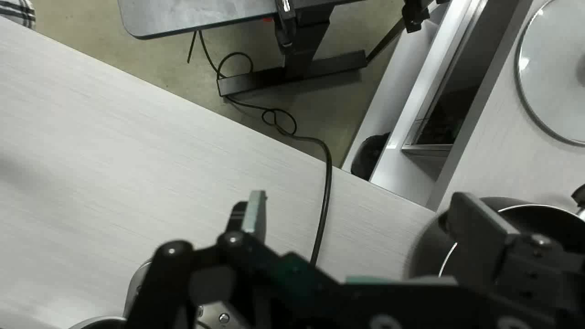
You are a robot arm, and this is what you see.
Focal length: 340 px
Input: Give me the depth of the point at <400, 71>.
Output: 1.40 meters.
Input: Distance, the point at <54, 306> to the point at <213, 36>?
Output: 1.24 meters.
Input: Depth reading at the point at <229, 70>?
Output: 1.48 meters.
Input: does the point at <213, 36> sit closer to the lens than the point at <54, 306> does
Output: No.
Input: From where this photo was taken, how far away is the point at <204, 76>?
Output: 1.47 meters.
